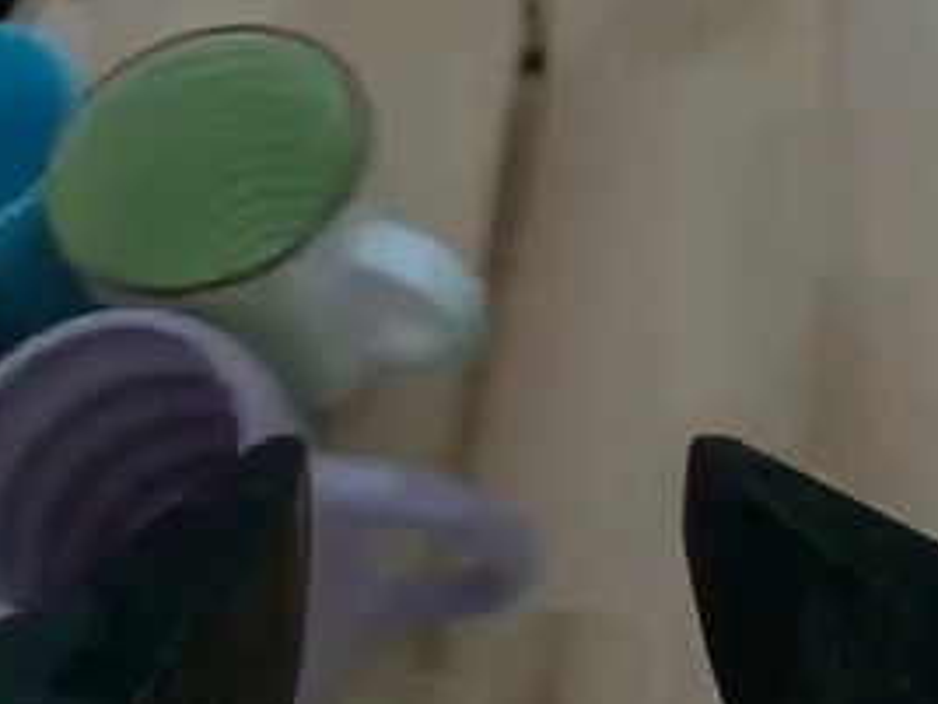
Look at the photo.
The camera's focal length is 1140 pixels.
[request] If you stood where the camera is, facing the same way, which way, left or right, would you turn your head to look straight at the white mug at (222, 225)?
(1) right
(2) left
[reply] (2)
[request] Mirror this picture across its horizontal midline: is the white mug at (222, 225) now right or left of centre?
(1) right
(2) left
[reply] (2)
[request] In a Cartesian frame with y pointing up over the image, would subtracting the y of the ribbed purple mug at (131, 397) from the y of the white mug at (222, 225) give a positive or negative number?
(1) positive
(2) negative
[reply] (1)
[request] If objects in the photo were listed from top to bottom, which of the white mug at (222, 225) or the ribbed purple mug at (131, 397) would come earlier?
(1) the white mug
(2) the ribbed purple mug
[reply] (1)
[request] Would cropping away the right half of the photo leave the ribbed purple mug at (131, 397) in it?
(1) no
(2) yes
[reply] (2)
